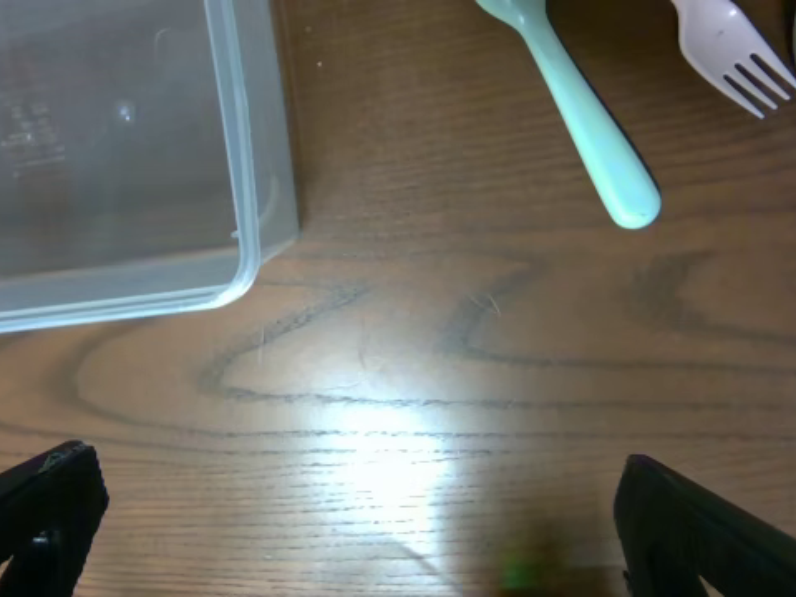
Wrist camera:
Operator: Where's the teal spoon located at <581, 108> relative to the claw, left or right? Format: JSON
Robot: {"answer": "right"}
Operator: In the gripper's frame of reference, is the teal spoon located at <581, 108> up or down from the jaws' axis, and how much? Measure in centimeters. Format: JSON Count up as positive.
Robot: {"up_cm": 4.8}
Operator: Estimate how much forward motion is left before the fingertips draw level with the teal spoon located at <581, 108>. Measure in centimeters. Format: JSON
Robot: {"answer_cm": 18.1}
